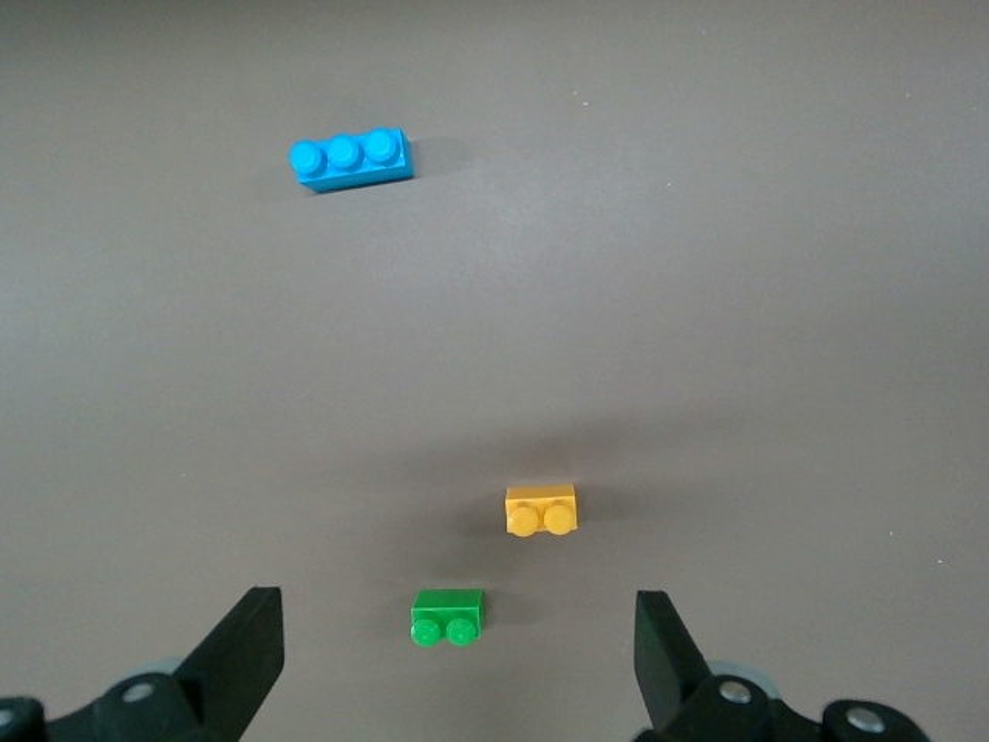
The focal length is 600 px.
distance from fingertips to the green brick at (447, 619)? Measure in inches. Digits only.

16.1

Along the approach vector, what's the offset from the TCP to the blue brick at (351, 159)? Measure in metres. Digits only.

0.342

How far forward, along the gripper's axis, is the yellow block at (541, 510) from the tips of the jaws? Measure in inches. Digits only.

14.4

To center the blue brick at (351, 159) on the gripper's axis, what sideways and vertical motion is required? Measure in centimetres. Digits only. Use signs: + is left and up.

11.1, 21.1

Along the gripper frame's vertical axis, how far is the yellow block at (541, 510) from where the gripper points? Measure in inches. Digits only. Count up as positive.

-3.5

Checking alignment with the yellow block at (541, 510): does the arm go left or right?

right

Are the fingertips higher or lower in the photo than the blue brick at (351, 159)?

lower

